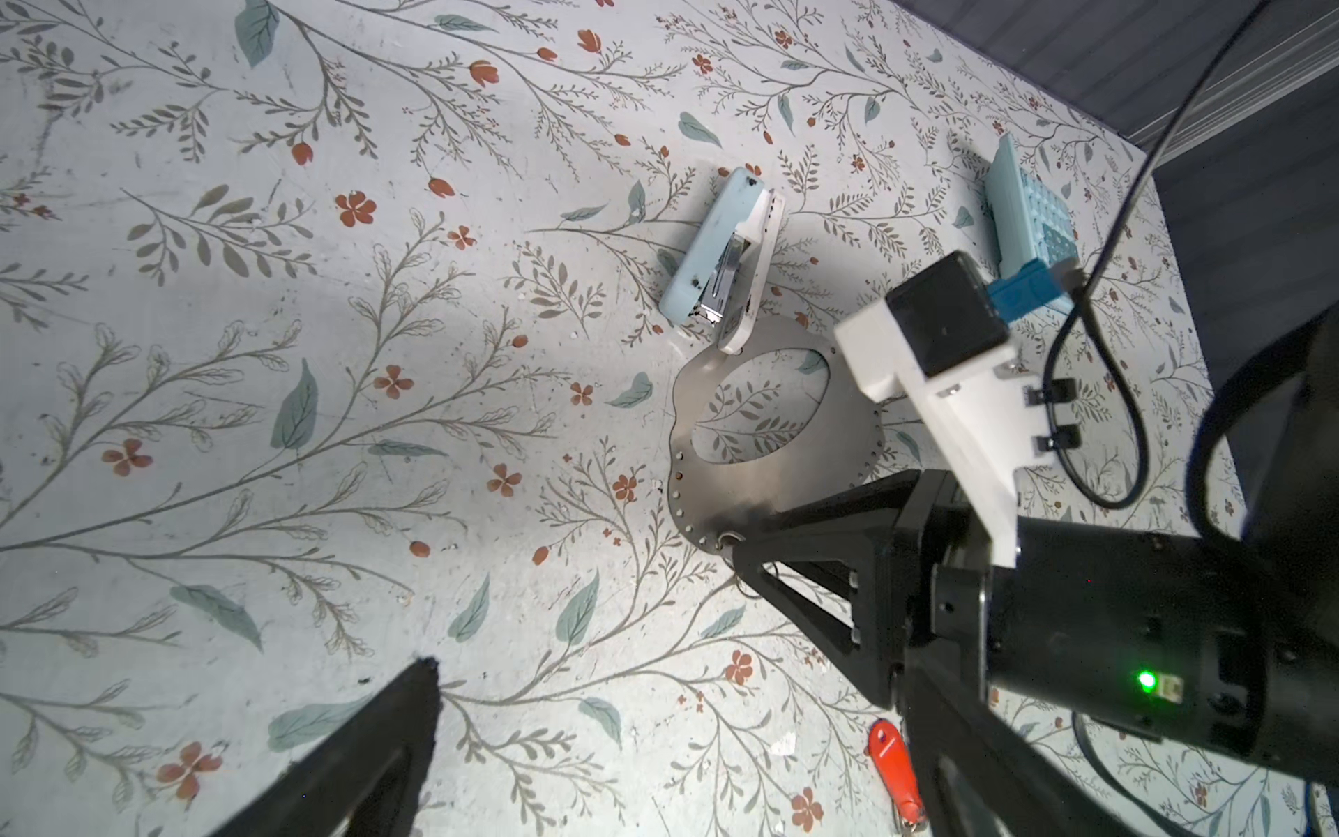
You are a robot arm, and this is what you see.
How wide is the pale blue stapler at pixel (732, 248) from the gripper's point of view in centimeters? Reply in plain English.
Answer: In reality, the pale blue stapler at pixel (732, 248) is 4.5 centimeters wide.
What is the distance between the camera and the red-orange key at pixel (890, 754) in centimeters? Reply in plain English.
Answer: The red-orange key at pixel (890, 754) sits 26.2 centimeters from the camera.
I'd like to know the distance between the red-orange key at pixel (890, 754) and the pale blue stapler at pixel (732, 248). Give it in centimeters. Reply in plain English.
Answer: distance from the red-orange key at pixel (890, 754) to the pale blue stapler at pixel (732, 248) is roughly 27.9 centimeters
